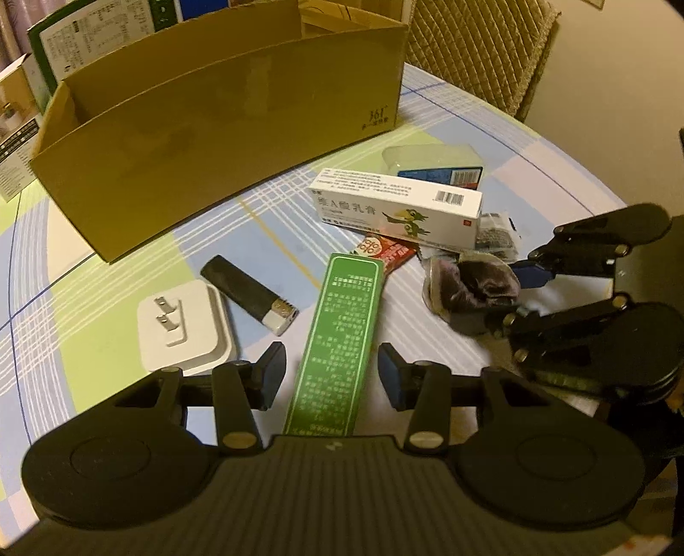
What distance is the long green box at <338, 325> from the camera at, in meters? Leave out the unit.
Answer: 0.151
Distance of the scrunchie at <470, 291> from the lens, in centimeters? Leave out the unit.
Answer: 18.7
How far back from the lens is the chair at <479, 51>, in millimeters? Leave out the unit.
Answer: 655
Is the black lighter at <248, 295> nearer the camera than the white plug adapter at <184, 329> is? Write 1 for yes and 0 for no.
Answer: 0
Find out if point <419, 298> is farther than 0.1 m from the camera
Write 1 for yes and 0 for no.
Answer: 1
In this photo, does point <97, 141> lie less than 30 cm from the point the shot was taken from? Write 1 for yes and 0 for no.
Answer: 1
